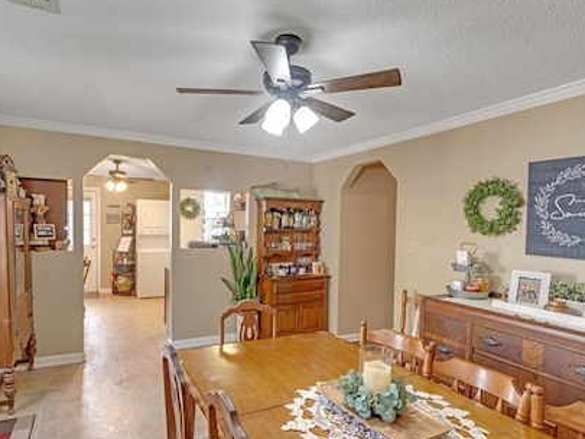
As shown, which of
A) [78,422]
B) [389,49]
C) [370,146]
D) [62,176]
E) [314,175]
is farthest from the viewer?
[314,175]

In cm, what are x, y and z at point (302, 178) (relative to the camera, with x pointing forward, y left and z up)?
(517, -12, 55)

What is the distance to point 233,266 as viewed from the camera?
14.6 ft

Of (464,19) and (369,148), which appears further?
(369,148)

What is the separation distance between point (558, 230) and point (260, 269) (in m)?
2.96

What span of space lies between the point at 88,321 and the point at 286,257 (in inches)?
120

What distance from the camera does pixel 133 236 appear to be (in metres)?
7.42

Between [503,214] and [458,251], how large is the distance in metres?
0.43

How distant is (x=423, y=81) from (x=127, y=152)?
2945 mm

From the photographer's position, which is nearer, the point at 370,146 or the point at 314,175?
the point at 370,146

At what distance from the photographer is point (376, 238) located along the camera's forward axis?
5034 mm

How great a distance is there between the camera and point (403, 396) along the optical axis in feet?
4.31

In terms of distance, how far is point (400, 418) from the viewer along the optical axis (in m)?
1.30

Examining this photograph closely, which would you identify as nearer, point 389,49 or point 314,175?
point 389,49

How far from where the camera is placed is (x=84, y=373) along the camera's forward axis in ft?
11.3

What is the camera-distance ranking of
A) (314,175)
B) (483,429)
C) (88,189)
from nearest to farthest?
(483,429) → (314,175) → (88,189)

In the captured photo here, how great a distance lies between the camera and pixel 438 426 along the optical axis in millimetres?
1252

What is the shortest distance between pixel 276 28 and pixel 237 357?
66.0 inches

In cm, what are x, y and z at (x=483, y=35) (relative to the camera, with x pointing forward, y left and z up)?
(197, -94, 91)

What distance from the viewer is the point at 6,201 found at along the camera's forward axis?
101 inches

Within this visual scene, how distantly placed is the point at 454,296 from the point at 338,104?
1.74m

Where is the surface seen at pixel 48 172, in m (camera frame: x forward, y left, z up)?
(3.54, 2.39, 0.45)

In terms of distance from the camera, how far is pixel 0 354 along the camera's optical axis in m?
2.54
